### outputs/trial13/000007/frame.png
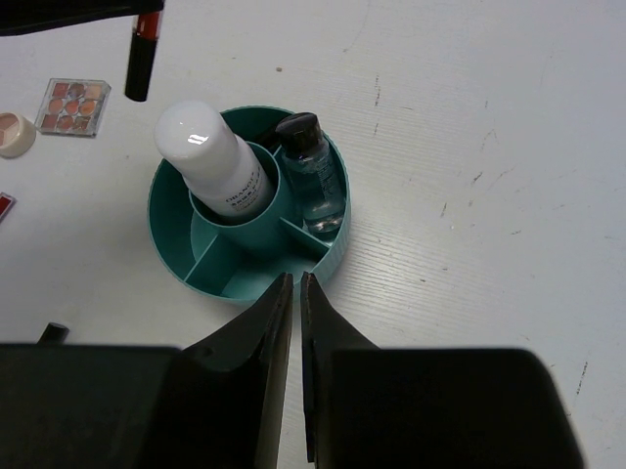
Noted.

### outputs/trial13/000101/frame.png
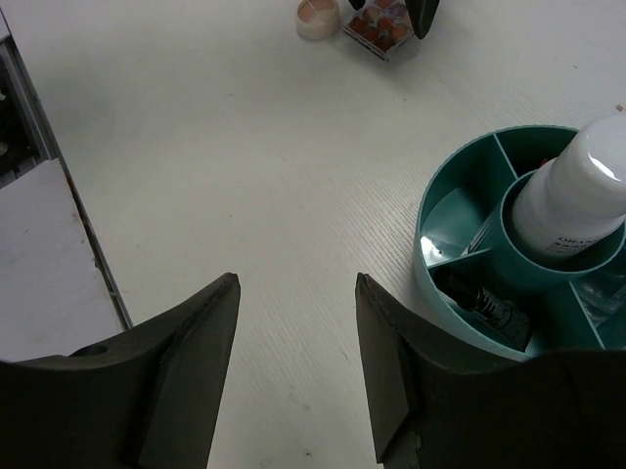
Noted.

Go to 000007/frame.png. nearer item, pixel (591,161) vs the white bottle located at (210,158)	the white bottle located at (210,158)
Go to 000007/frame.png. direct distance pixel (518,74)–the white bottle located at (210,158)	33.7 cm
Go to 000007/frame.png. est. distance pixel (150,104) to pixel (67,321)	24.1 cm
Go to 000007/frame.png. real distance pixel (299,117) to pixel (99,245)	25.4 cm
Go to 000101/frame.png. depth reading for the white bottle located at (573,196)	15.9 cm
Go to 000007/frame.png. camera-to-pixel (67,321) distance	36.6 cm
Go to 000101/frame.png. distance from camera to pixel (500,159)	25.0 cm
